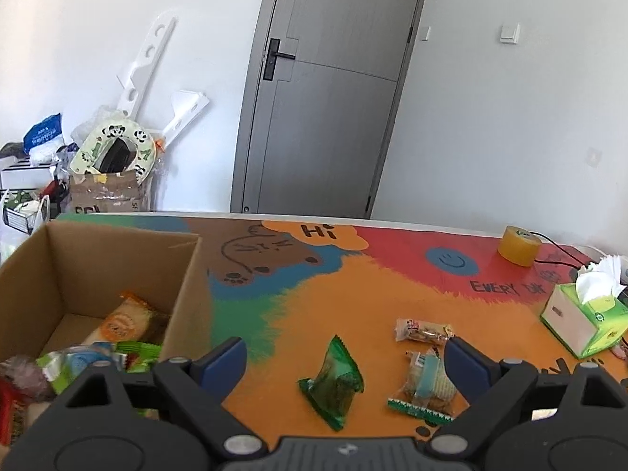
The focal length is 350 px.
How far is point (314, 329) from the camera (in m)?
0.33
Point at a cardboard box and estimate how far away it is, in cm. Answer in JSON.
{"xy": [114, 274], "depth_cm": 23.8}
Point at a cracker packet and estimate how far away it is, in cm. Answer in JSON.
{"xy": [426, 385], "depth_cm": 26.7}
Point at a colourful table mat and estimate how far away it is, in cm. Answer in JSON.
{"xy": [350, 292], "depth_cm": 40.2}
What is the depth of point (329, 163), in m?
1.90
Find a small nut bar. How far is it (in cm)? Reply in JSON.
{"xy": [423, 329], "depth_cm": 34.0}
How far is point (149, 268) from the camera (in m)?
0.24
